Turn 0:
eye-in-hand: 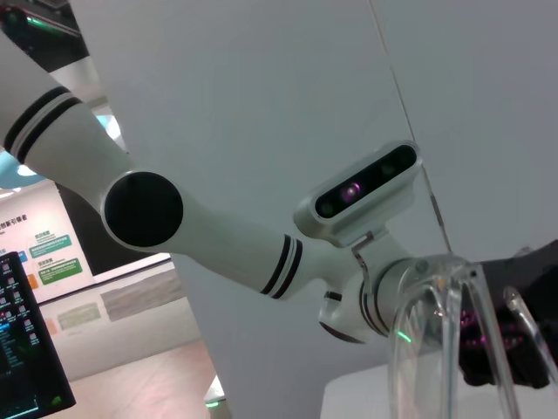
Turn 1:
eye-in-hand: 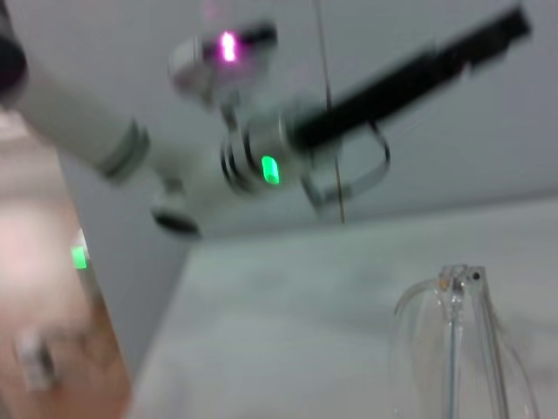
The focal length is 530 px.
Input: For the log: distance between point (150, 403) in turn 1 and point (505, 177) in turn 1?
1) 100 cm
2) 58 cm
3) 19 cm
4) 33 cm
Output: 2
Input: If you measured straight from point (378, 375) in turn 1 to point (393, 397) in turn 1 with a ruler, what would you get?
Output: 3 cm
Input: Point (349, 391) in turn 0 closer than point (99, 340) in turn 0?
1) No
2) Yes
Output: 2
